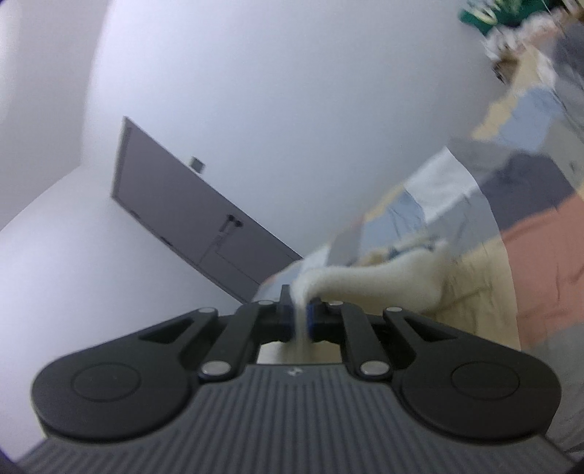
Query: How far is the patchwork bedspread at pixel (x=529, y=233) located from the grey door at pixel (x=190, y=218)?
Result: Looks like 205.9 centimetres.
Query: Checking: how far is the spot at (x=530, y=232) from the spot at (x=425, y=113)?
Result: About 100.5 centimetres, straight-line.
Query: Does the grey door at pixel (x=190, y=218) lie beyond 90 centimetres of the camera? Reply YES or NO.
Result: YES
